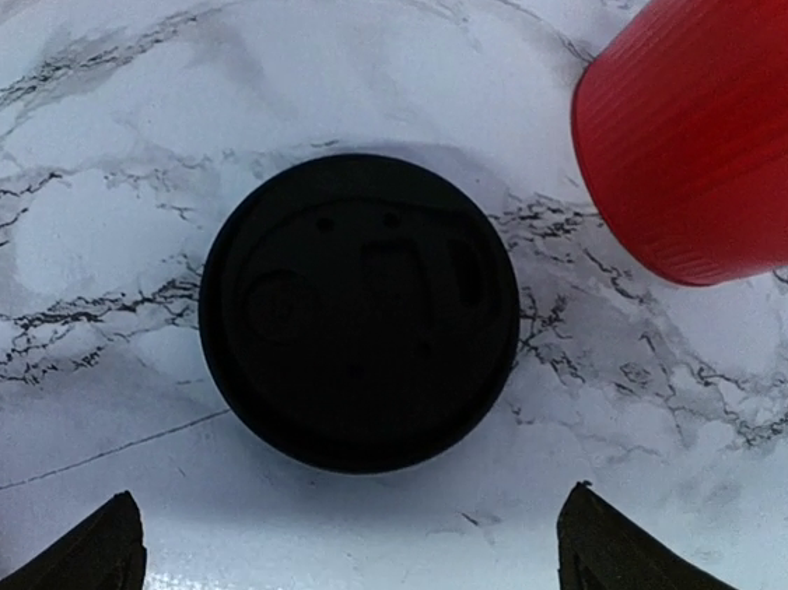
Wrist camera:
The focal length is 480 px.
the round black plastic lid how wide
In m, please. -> 0.083 m
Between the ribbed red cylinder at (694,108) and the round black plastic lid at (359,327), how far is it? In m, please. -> 0.106 m
